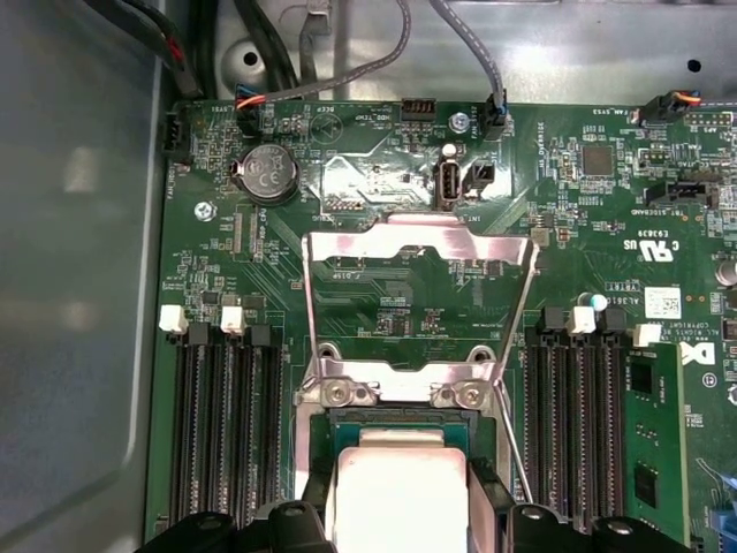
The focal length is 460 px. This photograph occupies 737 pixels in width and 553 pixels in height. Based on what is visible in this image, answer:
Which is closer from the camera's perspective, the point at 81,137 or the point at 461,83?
the point at 81,137

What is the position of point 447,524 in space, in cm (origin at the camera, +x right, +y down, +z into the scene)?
(2.4, 7.2, 13.5)

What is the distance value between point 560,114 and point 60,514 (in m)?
0.206

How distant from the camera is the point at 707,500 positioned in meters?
0.159

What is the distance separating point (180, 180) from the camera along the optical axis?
0.560 feet

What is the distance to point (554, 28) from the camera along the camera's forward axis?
0.619ft

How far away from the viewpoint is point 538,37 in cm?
18.8

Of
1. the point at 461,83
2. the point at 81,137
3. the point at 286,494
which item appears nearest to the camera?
the point at 81,137

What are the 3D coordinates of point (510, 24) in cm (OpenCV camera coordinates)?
(6.0, -10.8, 18.9)

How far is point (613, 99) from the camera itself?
185 millimetres

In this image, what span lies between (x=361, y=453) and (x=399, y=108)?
0.407 feet

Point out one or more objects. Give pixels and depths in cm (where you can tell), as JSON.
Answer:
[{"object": "motherboard", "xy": [599, 232], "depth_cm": 16.8}, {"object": "cpu cover", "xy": [420, 236]}]

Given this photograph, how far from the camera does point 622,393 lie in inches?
6.16

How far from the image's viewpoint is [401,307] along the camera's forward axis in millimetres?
166

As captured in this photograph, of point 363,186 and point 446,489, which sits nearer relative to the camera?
point 446,489

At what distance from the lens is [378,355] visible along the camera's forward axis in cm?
16.4

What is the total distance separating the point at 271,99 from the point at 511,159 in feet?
0.295

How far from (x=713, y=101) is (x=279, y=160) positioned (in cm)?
17.6
